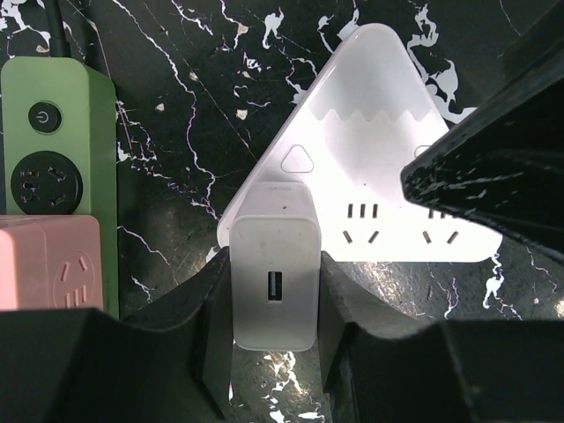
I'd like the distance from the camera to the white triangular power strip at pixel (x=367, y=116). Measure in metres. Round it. 0.16 metres
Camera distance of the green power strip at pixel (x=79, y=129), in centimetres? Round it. 18 centimetres
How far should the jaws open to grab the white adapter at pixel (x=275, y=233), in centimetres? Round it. 3 centimetres
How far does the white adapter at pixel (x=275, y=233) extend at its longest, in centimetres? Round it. 7 centimetres
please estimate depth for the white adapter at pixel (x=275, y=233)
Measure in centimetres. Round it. 12 centimetres
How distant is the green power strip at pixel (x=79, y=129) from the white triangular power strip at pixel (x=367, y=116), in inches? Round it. 6 inches
